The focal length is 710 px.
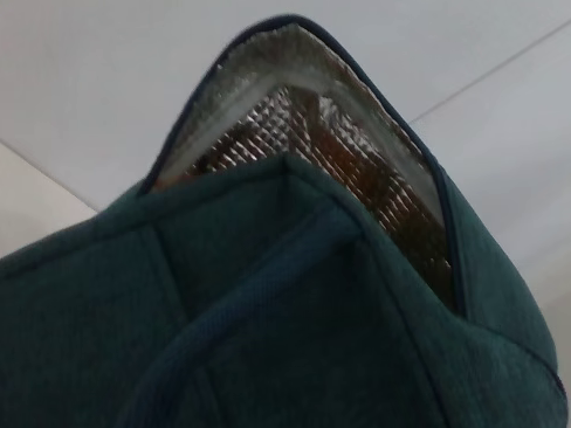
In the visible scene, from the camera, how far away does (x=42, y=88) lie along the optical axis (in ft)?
1.52

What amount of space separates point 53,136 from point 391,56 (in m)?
0.28

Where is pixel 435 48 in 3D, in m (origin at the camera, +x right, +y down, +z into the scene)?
(0.131, -0.145, 0.622)

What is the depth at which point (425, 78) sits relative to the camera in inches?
25.61

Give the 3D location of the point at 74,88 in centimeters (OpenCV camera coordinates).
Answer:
(-13.9, -8.3, 47.6)

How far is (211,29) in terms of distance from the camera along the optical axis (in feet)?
1.60

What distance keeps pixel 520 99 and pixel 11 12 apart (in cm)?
54.1

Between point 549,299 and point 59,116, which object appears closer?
point 59,116

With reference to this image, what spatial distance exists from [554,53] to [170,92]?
41.8 cm

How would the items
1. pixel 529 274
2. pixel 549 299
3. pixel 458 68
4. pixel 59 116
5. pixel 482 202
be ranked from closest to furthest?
pixel 59 116
pixel 458 68
pixel 482 202
pixel 529 274
pixel 549 299

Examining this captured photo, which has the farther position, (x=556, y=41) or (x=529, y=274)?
(x=529, y=274)

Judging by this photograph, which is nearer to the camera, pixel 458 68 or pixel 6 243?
pixel 6 243

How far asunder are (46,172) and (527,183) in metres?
0.67

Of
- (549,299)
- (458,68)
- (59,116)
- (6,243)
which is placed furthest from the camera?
(549,299)

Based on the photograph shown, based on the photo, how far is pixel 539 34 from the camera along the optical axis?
68.4 centimetres

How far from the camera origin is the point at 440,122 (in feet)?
2.38

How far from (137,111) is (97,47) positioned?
0.07 meters

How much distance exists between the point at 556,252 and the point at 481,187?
48.7cm

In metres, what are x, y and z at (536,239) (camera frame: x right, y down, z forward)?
(0.422, 0.042, 1.193)

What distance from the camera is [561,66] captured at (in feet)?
2.46

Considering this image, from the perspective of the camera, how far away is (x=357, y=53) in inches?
22.71

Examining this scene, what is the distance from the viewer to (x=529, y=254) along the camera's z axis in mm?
1243

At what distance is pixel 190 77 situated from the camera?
1.687ft
